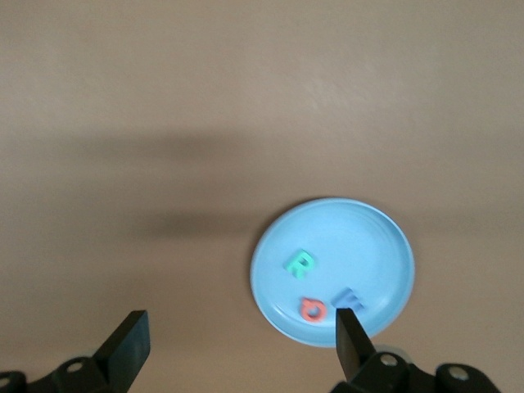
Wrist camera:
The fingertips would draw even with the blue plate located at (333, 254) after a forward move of 23.0 cm.
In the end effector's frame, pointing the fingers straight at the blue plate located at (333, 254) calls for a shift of 10.0 cm to the right and 3.8 cm down.
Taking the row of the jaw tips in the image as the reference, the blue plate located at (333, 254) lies above it.
